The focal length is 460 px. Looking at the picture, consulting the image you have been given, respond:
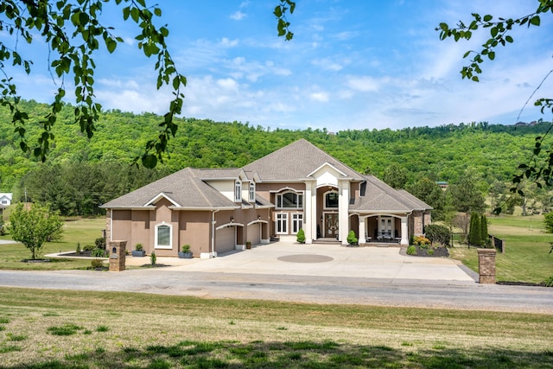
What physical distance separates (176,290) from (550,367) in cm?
1387

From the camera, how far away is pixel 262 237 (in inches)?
1570

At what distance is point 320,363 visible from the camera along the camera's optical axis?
6676 millimetres

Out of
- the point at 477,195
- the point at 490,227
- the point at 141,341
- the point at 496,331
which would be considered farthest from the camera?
the point at 490,227

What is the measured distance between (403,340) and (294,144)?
38101mm

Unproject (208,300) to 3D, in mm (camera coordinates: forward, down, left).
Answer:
(15797, 4014, 2351)

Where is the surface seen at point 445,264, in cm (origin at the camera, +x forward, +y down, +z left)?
(2662, 469, -987)

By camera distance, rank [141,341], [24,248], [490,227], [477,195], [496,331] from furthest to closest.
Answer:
[490,227], [477,195], [24,248], [496,331], [141,341]

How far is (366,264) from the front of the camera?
26.9 meters

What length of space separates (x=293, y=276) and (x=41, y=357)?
15809mm

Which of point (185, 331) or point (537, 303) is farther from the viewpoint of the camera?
point (537, 303)

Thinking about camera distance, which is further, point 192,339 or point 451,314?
point 451,314

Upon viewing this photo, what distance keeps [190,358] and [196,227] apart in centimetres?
2260

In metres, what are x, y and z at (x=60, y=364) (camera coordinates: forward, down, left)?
(6.38, 2.52, 3.02)

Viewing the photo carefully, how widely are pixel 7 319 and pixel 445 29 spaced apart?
9820mm

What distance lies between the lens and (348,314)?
13617mm

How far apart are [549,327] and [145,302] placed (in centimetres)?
1185

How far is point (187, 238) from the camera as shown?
29312 mm

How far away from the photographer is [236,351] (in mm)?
7316

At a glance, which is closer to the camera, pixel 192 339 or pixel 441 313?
pixel 192 339

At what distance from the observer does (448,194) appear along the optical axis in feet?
169

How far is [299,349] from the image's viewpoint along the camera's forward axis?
25.1ft

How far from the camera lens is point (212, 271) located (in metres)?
23.3
